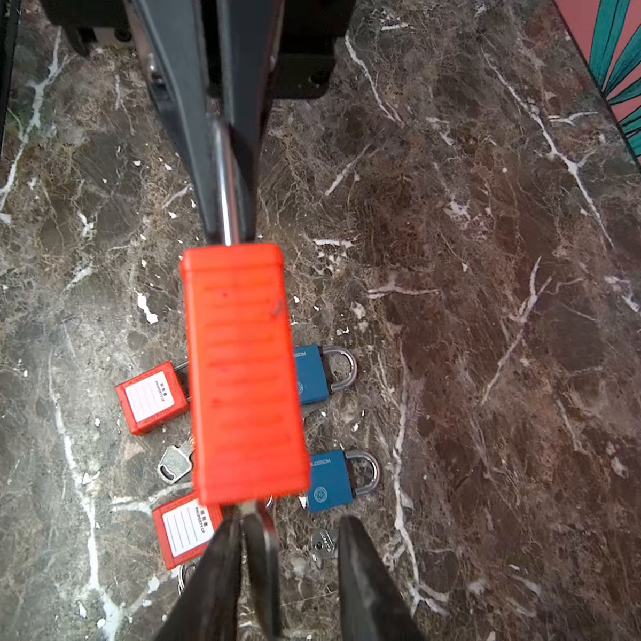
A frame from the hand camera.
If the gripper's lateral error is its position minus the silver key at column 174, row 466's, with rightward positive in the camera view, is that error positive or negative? positive
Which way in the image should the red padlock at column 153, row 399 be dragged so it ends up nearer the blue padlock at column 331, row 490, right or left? right
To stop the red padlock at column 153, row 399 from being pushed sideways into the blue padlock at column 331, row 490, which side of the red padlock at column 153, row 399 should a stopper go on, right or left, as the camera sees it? right
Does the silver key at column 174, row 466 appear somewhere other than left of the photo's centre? no
